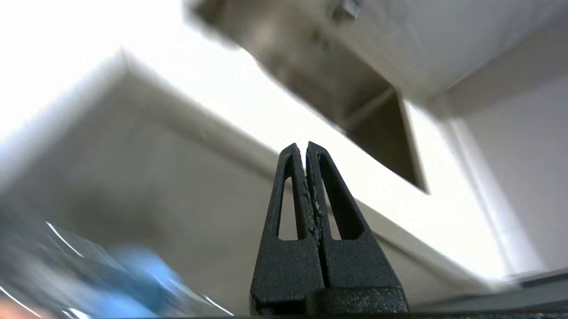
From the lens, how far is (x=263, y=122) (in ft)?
1.114

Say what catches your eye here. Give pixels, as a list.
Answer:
- bowl (141,275)
